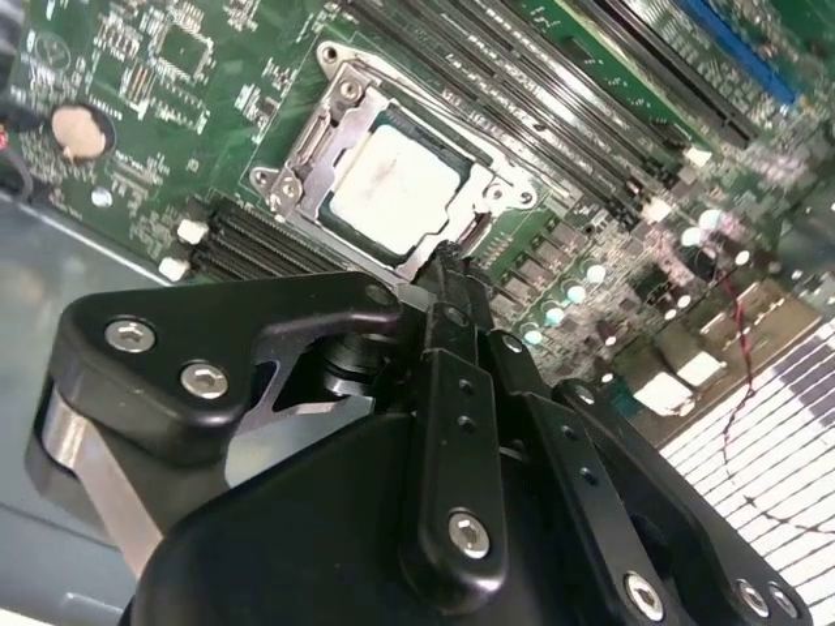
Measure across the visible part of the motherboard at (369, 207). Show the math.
True size ≈ 31.7 cm
Edge pixels: (51, 207), (801, 207)
Apparent size = 801 - 51 = 750 px
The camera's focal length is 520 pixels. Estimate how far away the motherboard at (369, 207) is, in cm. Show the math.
Distance = focal length × true size / apparent size = 520 × 31.7 / 750 = 22.0 cm
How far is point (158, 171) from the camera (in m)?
0.211
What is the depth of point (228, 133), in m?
0.203
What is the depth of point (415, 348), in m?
0.113
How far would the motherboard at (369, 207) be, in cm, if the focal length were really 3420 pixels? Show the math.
Distance = focal length × true size / apparent size = 3420 × 31.7 / 750 = 144.6 cm
